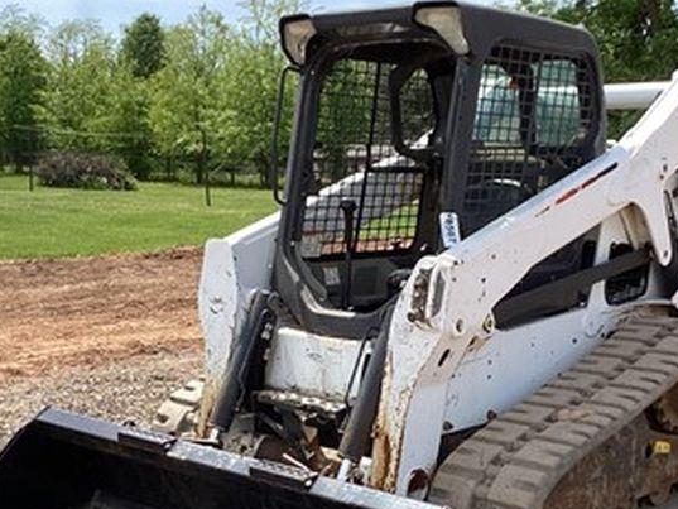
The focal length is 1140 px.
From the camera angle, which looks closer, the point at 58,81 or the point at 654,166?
the point at 654,166

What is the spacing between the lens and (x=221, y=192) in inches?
1510

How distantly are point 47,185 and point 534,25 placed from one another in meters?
36.2

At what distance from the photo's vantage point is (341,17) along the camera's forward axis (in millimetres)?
4860

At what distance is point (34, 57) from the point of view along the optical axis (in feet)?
201

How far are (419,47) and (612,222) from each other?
1.22 m

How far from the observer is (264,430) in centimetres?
482

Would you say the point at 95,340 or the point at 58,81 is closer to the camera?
the point at 95,340

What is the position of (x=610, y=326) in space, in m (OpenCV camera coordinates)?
(1.30, 0.34, 5.40)

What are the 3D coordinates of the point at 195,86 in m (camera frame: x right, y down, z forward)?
(-6.25, -7.29, 51.08)

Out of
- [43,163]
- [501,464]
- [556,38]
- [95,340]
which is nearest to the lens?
[501,464]

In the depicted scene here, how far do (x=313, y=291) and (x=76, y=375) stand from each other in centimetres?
421

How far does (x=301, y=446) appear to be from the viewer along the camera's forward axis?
4691 millimetres

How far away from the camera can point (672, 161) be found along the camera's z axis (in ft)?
18.2

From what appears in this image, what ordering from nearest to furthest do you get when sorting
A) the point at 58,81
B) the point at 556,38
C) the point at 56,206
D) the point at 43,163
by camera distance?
the point at 556,38 < the point at 56,206 < the point at 43,163 < the point at 58,81

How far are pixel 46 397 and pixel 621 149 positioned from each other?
454 centimetres

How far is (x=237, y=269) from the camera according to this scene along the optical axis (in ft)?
16.8

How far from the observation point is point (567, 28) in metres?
5.10

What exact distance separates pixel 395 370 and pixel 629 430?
116 centimetres

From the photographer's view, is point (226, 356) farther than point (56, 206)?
No

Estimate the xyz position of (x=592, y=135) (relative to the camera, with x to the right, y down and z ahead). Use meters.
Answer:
(1.17, -0.55, 5.26)

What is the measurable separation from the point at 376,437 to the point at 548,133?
5.60ft

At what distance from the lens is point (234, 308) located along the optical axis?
16.6ft
